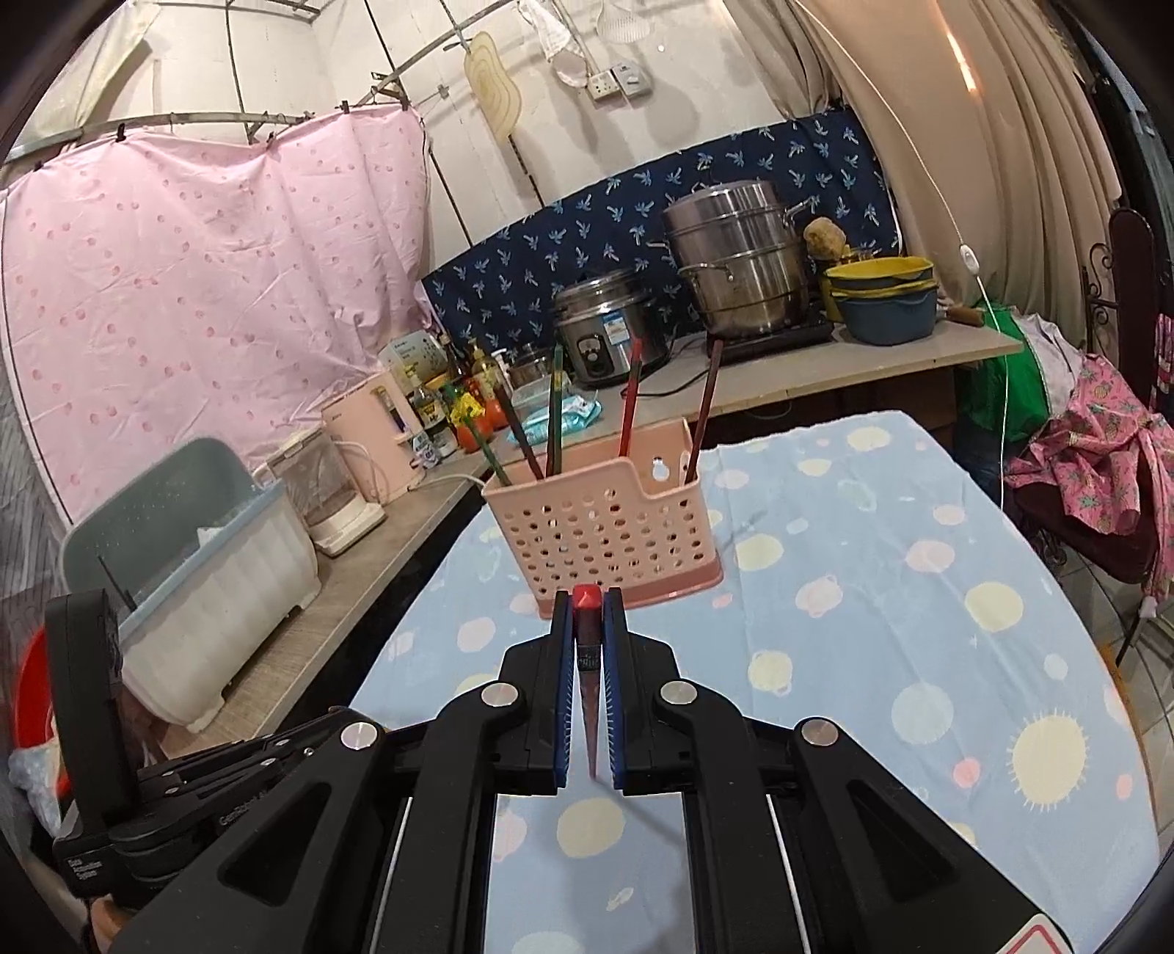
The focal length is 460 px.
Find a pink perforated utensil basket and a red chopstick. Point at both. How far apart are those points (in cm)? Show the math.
Pink perforated utensil basket: at (613, 521), depth ≈ 38.6 cm
Red chopstick: at (715, 356), depth ≈ 37.9 cm
Gap across the image ≈ 17.1 cm
Depth gap = 38.6 - 37.9 = 0.7 cm
Total distance = √(gap across the image² + depth gap²) = √(17.1² + 0.7²) = 17.1 cm
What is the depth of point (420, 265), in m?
1.323
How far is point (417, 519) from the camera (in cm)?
72.2
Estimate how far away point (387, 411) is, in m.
0.866
